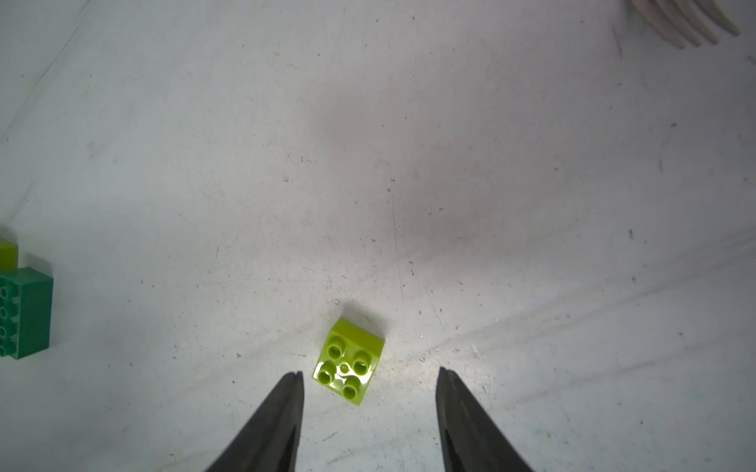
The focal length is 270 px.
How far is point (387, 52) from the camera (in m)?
0.150
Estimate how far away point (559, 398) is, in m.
0.145
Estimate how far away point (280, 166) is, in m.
0.170
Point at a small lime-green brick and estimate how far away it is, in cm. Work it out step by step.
Position in the image: (350, 354)
Edges: (322, 350), (374, 372)
Size in pixels = sqrt((374 - 322)^2 + (372 - 350)^2) = 56 px
Real size: about 3.0 cm
Distance from the camera = focal length * real size / size in pixels = 270 * 3.0 / 56 = 14.5 cm
